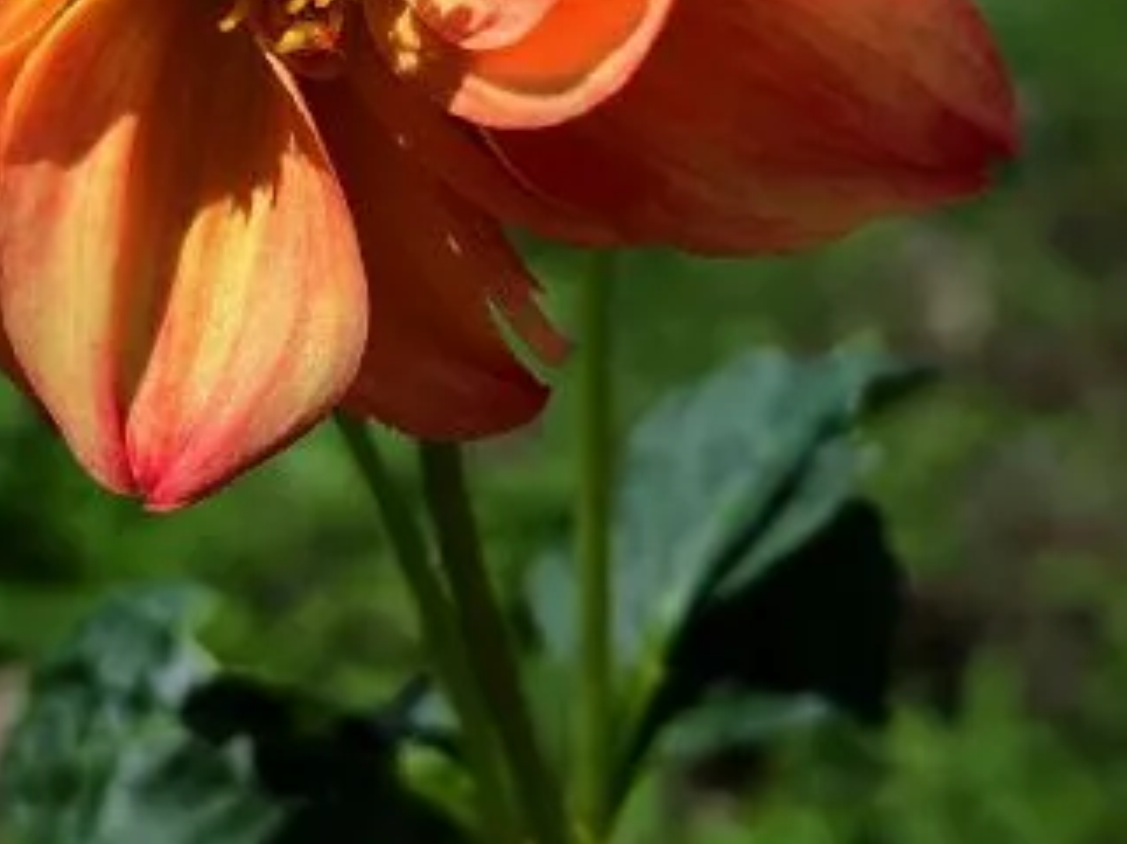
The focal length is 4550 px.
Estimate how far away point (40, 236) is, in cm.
31.1
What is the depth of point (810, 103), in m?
0.300
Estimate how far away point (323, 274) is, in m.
0.303
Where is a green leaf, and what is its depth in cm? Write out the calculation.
Location: (211, 772)
Edges: (15, 723), (456, 838)
Span in the image = √((456 - 15)² + (838 - 723)²) = 456 px
Physical span ≈ 3.8 cm
Depth = focal length · physical span / span in the image = 4550 · 3.8 / 456 = 37.9 cm
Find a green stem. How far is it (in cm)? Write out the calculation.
Location: (596, 548)
Edges: (596, 842), (603, 253)
Span in the image = √((603 - 596)² + (842 - 253)²) = 589 px
Physical span ≈ 4.7 cm
Depth = focal length · physical span / span in the image = 4550 · 4.7 / 589 = 36.3 cm
